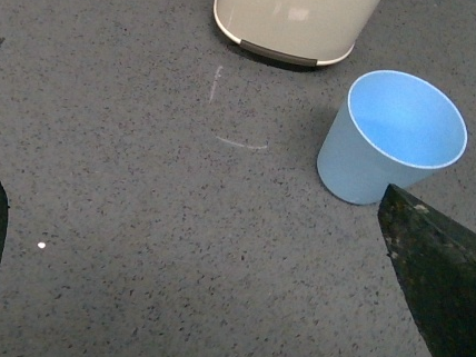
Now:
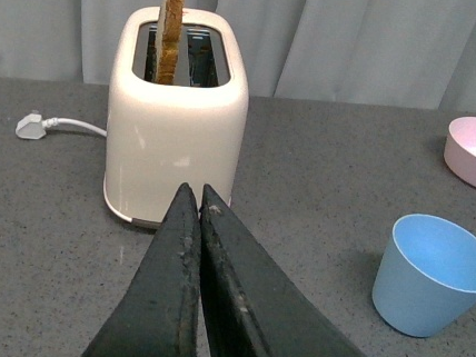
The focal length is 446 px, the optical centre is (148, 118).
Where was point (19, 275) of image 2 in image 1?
[116, 74]
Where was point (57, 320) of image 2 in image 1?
[149, 124]
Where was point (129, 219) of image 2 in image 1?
[238, 40]
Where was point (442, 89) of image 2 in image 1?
out of view
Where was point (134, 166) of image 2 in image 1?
out of view
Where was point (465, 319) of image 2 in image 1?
out of view
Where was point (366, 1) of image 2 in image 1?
out of view
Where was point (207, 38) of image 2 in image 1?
out of view
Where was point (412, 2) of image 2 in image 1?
out of view
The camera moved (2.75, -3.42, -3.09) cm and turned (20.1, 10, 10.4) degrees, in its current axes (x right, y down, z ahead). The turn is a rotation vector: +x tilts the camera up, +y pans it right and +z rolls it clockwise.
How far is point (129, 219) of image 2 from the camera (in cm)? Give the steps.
Same point in image 1: (238, 40)
Lens distortion: small
Without the rotation = (238, 40) rotated by (-20.1, -10, -10.4) degrees = (157, 190)
Shift in y = 190 − 219 = -29 px
Pixels from centre = 190 − 118 = 72 px
Depth = (focal length × move down − pixels from centre × move ahead) / shift = (446 × (-3.42) − 72 × (-3.09)) / (-29) = (-1525.32 − (-222.48)) / (-29) = -1302.84 / (-29) = 44.9 cm
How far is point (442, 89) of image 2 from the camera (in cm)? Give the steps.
Same point in image 1: out of view, so can't triangulate
Depth by eye ≈ 68.1 cm
